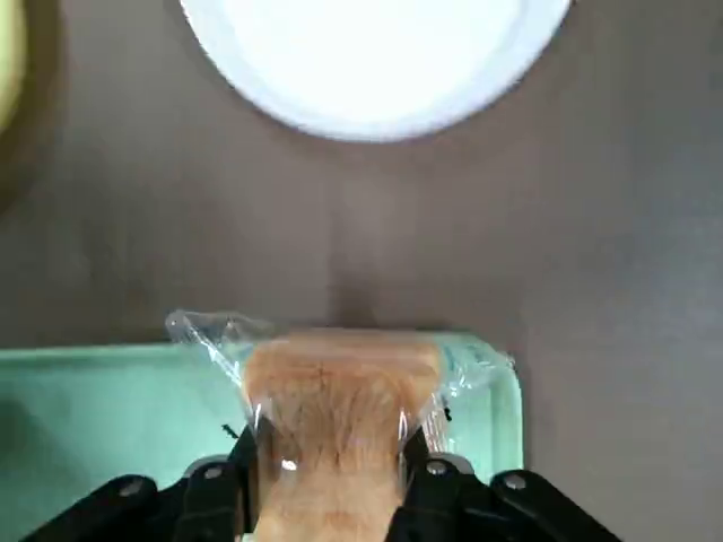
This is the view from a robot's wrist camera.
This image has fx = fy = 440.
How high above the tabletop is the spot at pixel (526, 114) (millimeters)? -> Its height is 0 millimeters.
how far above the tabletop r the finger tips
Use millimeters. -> The tips are 81 millimeters up.
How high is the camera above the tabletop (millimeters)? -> It's 229 millimeters up.
